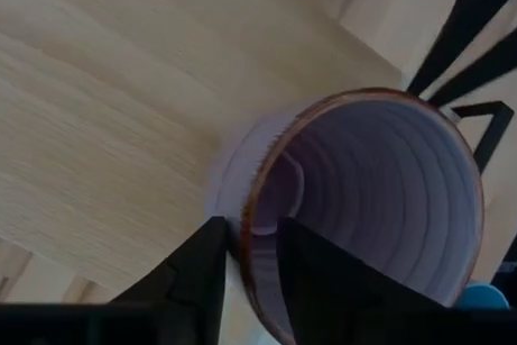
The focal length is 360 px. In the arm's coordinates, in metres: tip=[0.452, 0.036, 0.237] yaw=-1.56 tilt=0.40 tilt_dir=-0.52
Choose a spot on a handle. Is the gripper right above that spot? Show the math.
Handle: pixel (495, 108)
Going straight down, the gripper lands at: (206, 209)
Gap right in the image ~ 0.158 m
Gap up in the image ~ 0.056 m
Image right, in the arm's axes = (cos(yaw), sin(yaw)) = (cos(-1.56), sin(-1.56)) = (0.011, -1.000)
Image up, in the arm's axes = (-sin(yaw), cos(yaw)) = (1.000, 0.011)
Move = gap right * image right + gap up * image up = 0.158 * (0.011, -1.000) + 0.056 * (1.000, 0.011) = (0.058, -0.157) m
Target = tip + move = (0.452, 0.036) + (0.058, -0.157) = (0.510, -0.121) m
Distance to move = sqrt(0.058**2 + (-0.157)**2) = 0.167 m
Lined up (within 0.02 m)? 0.167 >= 0.02, so no
